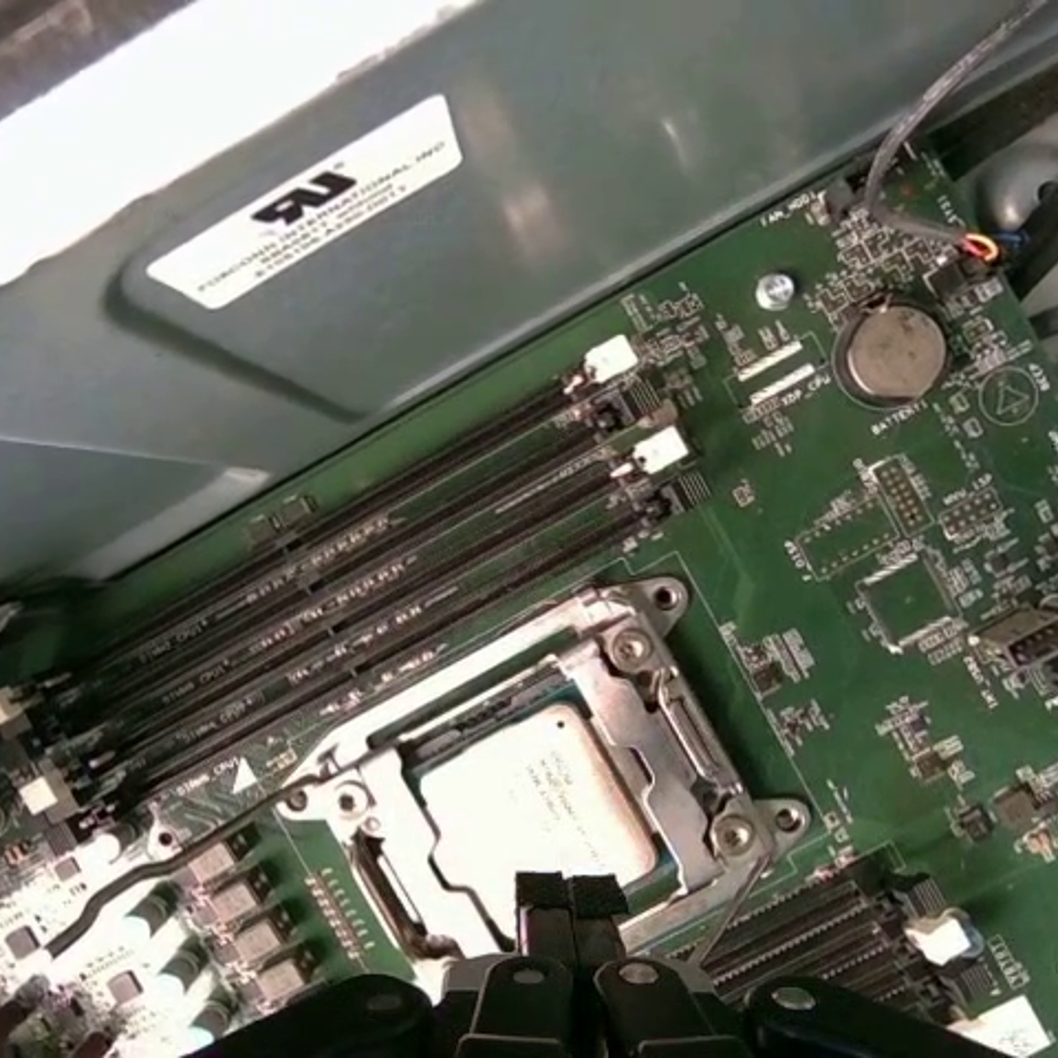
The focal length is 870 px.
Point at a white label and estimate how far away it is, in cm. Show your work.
Pixel: (373, 175)
Edges: (176, 290), (453, 126)
Apparent size = √((453 − 176)² + (290 − 126)²) = 322 px
Real size ≈ 3.0 cm
Depth = focal length × real size ÷ apparent size = 870 × 3.0 ÷ 322 = 8.1 cm
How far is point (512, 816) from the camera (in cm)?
18.7
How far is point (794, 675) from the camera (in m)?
0.19
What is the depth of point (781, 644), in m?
0.19
